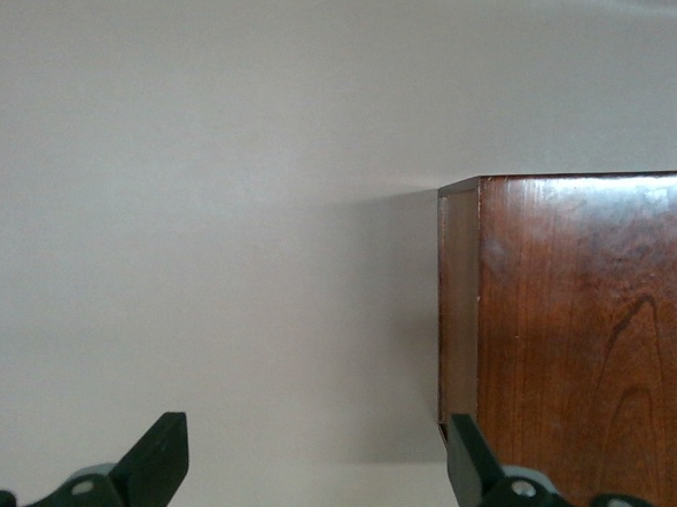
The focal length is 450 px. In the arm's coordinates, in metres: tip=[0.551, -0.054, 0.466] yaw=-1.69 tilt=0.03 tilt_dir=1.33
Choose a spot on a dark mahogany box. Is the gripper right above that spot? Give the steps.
Dark mahogany box: pixel (594, 346)
Where the gripper would land: (349, 285)
Offset right in the image ≈ 0.237 m
Offset up in the image ≈ -0.038 m
Image right, in the arm's axes = (cos(yaw), sin(yaw)) = (cos(-1.69), sin(-1.69)) = (-0.119, -0.993)
Image up, in the arm's axes = (-sin(yaw), cos(yaw)) = (0.993, -0.119)
Move = offset right × image right + offset up × image up = 0.237 × (-0.119, -0.993) + (-0.038) × (0.993, -0.119) = (-0.066, -0.231) m
Target = tip + move = (0.551, -0.054) + (-0.066, -0.231) = (0.485, -0.285) m
Length of the move = √((-0.066)² + (-0.231)²) = 0.240 m
Lined up (within 0.02 m)? 0.240 ≥ 0.02, so no
